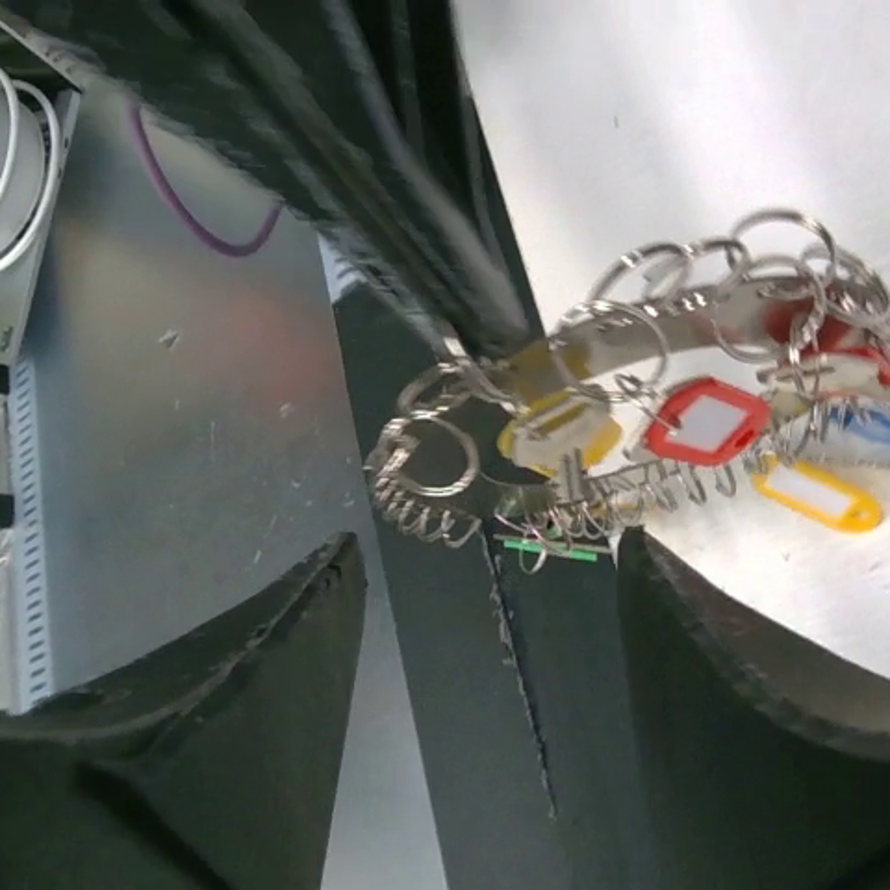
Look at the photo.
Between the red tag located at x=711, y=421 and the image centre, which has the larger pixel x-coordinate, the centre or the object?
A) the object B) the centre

A

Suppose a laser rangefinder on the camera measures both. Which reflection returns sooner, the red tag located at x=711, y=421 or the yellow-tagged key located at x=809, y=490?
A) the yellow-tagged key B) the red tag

B

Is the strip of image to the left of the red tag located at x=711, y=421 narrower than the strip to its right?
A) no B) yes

A

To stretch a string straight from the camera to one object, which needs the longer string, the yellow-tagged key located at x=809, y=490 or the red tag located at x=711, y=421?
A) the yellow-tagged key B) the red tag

A

